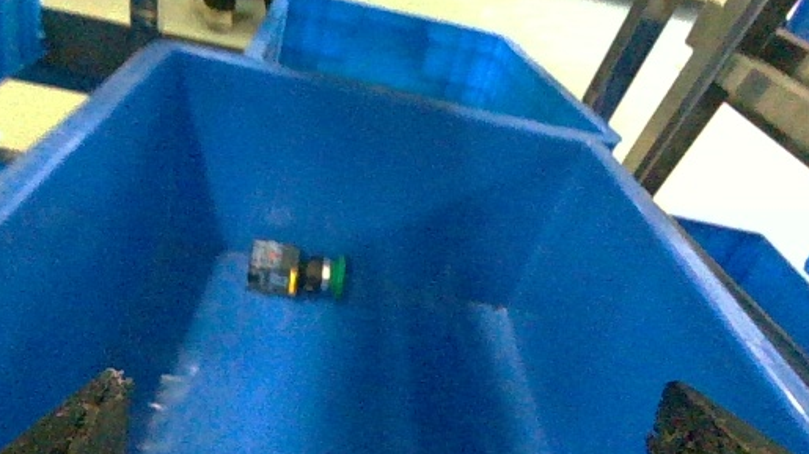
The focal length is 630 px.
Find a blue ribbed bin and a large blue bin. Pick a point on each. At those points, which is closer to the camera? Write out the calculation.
Blue ribbed bin: pixel (311, 32), depth: about 85.8 cm
Large blue bin: pixel (417, 445), depth: about 42.5 cm
Comparison: 42.5 < 85.8
Closer: large blue bin
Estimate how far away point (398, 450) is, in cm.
42.0
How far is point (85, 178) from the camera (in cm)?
32.5
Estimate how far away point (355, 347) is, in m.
0.487
